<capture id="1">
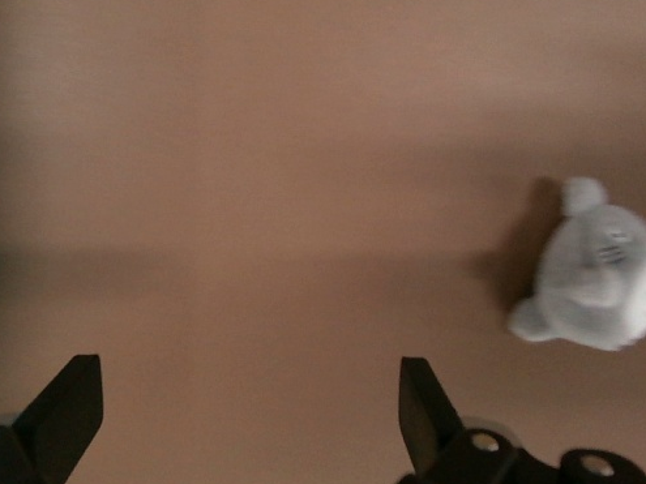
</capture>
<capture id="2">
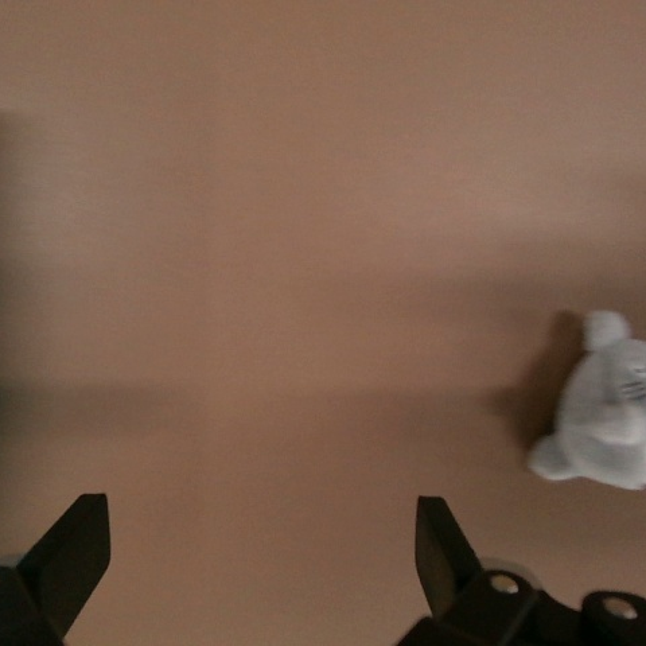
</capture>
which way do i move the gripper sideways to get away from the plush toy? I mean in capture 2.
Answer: Left.
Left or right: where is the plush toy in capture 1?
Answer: Right.
